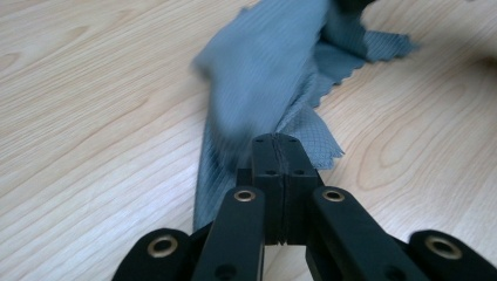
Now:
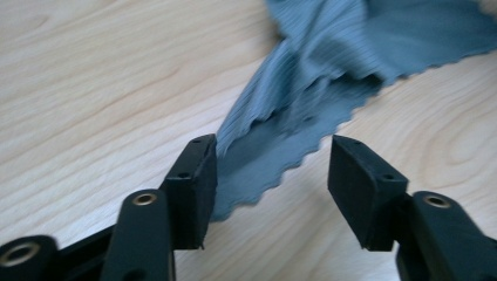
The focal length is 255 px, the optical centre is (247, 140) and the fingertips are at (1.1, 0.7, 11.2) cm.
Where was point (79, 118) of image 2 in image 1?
[59, 154]
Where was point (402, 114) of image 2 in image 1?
[345, 125]
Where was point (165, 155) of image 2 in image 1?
[142, 180]
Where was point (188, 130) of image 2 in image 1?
[160, 155]
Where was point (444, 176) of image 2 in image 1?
[376, 178]
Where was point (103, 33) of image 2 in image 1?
[73, 68]
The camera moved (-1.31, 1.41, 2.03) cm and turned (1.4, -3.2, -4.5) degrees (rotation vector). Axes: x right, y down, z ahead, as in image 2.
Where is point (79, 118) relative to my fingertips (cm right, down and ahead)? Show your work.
In image 1: (59, 154)
Lens distortion: small
Without the rotation = (59, 154) rotated by (-1.4, 3.2, 4.5) degrees = (79, 146)
Shift in y = 146 - 118 = 28 px
Pixels from centre = 146 - 140 = 6 px
Depth = (focal length · move down - pixels from centre · move ahead) / shift = (255 · 1.41 - 6 · 2.03) / 28 = (359.55 - 12.18) / 28 = 347.37 / 28 = 12.4 cm
Right of the camera = (x - centre x) · depth / focal length = (79 - 247) · 12.4 / 255 = -8.2 cm
Down from the camera = (y - centre y) · depth / focal length = (118 - 140) · 12.4 / 255 = -1.1 cm
From the fingertips = (right, down, depth) - fingertips = (-8.2, -1.1, 12.4) - (1.1, 0.7, 11.2) = (-9.3, -1.8, 1.2) cm
If I closed now, would that point be between the fingertips? no
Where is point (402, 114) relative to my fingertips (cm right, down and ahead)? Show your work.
In image 1: (345, 125)
Lens distortion: small
Without the rotation = (345, 125) rotated by (-1.4, 3.2, 4.5) degrees = (362, 139)
Shift in x = 362 - 402 = -40 px
Pixels from centre = 362 - 247 = 115 px
Depth = (focal length · move right - pixels from centre · move ahead) / shift = (255 · (-1.31) - 115 · 2.03) / (-40) = (-334.05 - 233.45) / (-40) = -567.5 / (-40) = 14.2 cm
Right of the camera = (x - centre x) · depth / focal length = (402 - 247) · 14.2 / 255 = 8.6 cm
Down from the camera = (y - centre y) · depth / focal length = (114 - 140) · 14.2 / 255 = -1.4 cm
From the fingertips = (right, down, depth) - fingertips = (8.6, -1.4, 14.2) - (1.1, 0.7, 11.2) = (7.5, -2.1, 3.0) cm
If I closed now, would that point be between the fingertips? no
